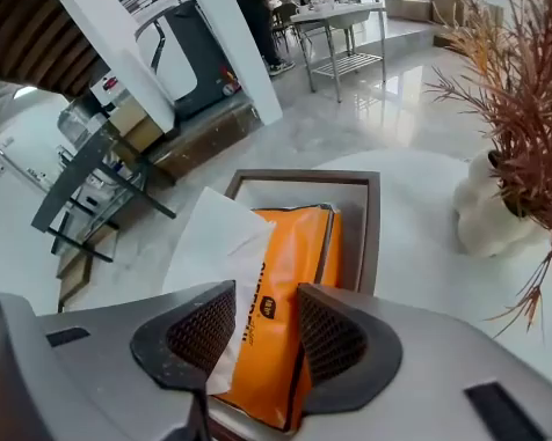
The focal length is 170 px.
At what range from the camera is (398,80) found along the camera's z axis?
1287mm

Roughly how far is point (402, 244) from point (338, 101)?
1.714 m

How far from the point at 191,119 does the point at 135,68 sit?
0.759 m

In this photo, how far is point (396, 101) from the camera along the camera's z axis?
46.71 inches

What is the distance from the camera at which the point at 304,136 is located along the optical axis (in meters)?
1.310

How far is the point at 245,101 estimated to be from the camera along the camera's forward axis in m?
1.325

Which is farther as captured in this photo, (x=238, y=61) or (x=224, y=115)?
(x=224, y=115)

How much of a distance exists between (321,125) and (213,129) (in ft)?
3.083

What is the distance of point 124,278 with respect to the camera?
1260 millimetres

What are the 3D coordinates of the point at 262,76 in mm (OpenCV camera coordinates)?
(-98, -1168, 1145)

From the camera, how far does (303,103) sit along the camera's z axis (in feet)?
4.913

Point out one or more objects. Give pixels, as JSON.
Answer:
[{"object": "white tissue", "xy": [210, 245]}, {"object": "brown holder", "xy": [369, 230]}, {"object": "round desk", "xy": [422, 258]}, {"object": "orange pack", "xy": [296, 248]}]

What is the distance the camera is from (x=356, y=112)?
1.253 metres

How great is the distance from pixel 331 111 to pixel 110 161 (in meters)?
2.272

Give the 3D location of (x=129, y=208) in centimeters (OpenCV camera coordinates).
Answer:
(-171.5, -9.3, 167.2)

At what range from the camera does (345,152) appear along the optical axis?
1133 millimetres

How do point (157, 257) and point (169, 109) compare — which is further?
point (169, 109)

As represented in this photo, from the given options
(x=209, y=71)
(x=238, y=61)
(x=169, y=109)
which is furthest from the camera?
(x=169, y=109)
